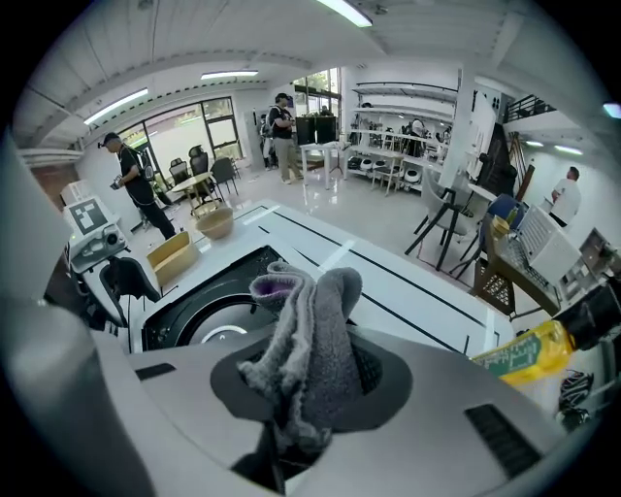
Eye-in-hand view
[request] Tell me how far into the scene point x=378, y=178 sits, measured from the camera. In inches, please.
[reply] about 104.2in
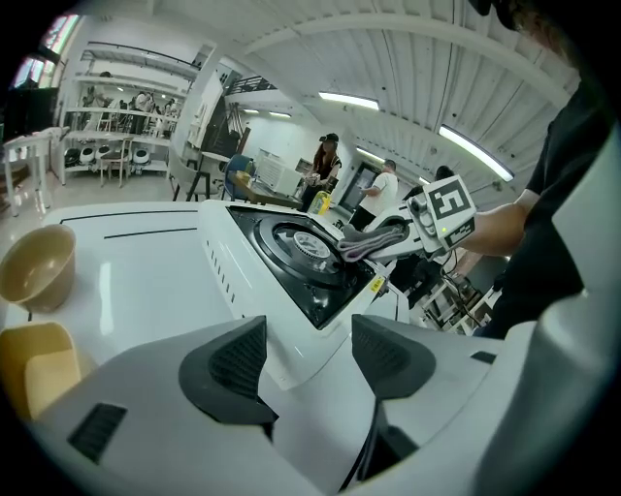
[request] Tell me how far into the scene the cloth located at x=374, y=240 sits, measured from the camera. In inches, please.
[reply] about 9.5in
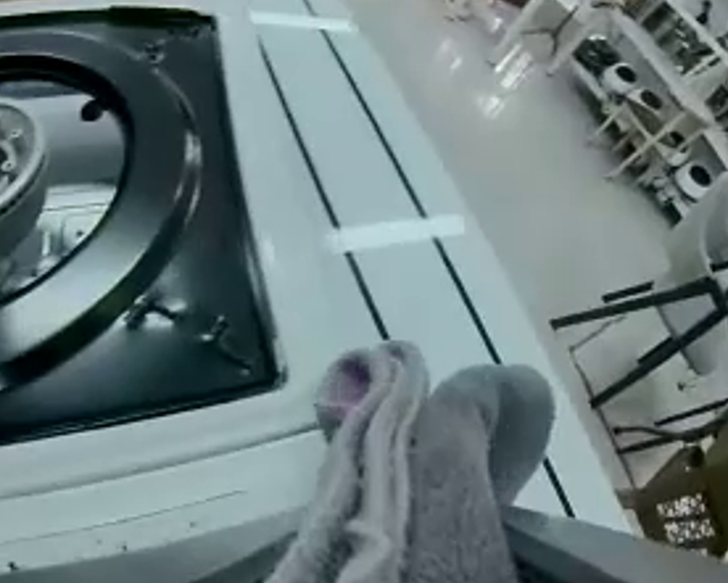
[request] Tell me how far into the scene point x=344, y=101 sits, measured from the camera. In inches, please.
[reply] about 13.0in
